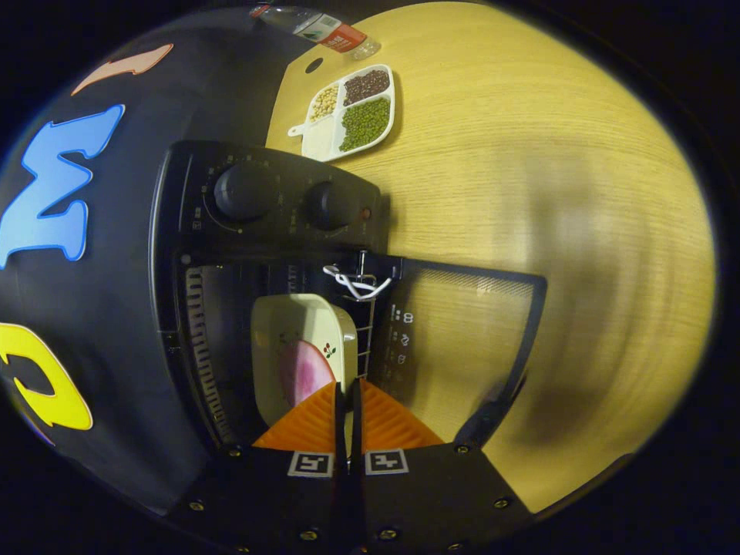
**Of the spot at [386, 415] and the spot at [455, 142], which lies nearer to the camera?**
spot at [386, 415]

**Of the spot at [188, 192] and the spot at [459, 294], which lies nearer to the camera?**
spot at [188, 192]

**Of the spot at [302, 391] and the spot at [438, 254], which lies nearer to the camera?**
spot at [302, 391]

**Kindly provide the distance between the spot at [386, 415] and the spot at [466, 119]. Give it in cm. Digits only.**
25

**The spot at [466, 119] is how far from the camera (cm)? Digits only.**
16

